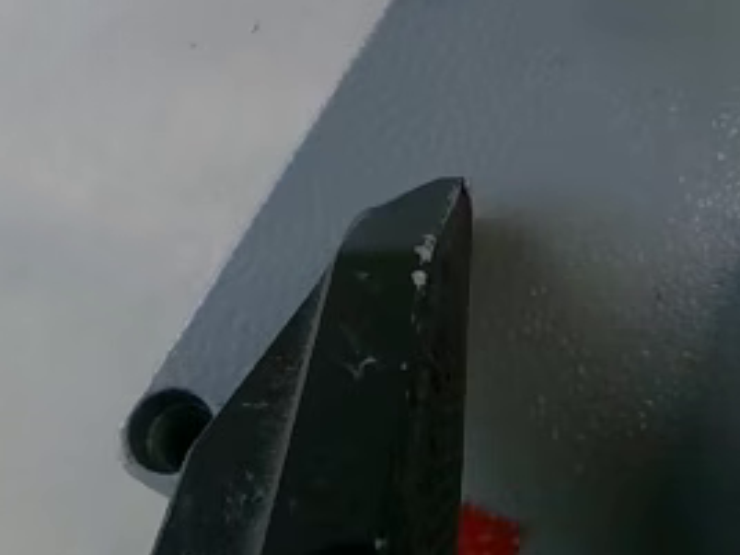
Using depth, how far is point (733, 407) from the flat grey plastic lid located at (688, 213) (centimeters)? 2
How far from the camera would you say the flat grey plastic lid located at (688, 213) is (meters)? 0.10
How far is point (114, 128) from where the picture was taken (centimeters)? 17
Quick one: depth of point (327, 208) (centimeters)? 10
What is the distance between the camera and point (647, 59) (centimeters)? 10
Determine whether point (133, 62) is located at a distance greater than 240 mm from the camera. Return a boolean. False
